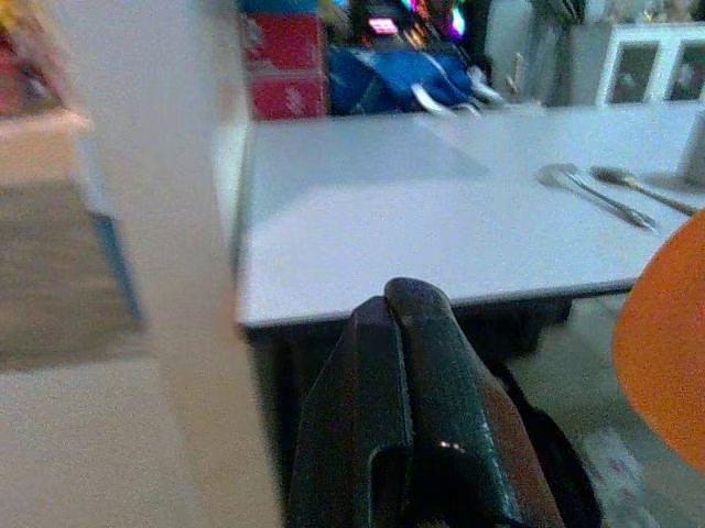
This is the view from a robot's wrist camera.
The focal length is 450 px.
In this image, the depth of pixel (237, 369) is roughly 18.5 inches.
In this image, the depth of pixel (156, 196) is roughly 14.3 inches.
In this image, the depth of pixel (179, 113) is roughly 13.3 inches.
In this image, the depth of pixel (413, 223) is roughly 18.0 inches.
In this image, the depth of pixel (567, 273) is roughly 14.5 inches.
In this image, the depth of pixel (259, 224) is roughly 17.8 inches.
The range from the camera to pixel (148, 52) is 12.4 inches.
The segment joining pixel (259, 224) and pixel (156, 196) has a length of 4.4 inches.
